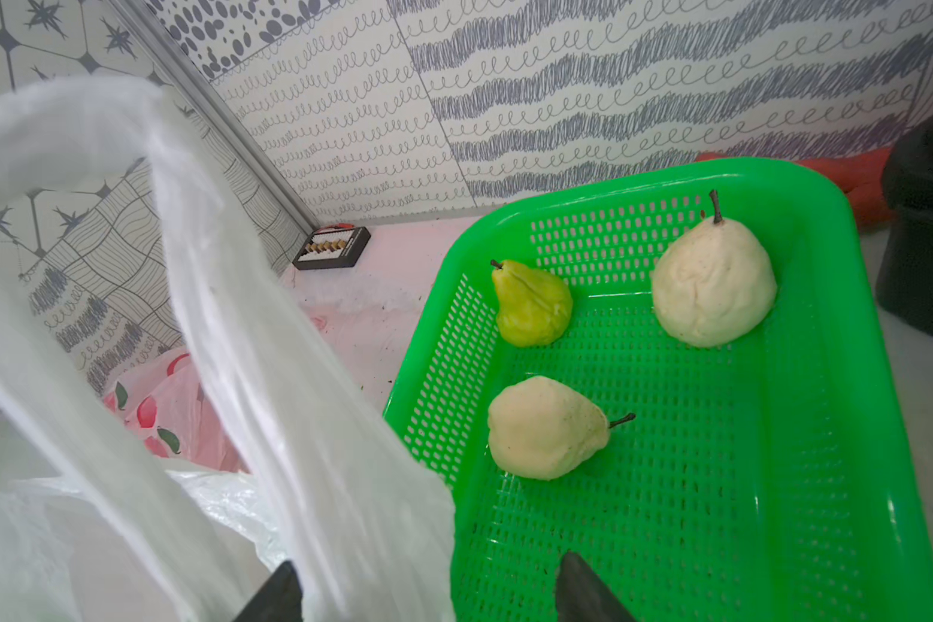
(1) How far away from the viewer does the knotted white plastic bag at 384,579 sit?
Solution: 99 mm
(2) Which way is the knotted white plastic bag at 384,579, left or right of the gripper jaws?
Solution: Left
